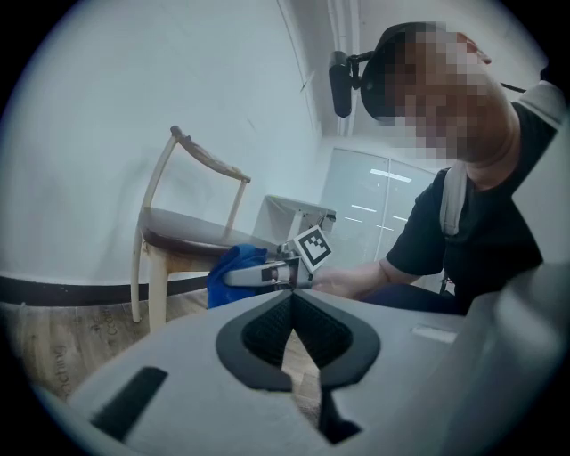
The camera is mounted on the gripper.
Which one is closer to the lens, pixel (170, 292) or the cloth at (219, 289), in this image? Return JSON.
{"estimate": "cloth at (219, 289)"}
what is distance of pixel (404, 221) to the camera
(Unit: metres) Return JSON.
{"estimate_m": 1.743}
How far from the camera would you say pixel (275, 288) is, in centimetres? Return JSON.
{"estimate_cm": 21.0}
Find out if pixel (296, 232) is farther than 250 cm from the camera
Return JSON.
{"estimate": false}
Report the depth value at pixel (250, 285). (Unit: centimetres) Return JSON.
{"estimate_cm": 19.2}
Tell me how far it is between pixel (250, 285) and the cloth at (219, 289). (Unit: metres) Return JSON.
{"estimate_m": 0.053}
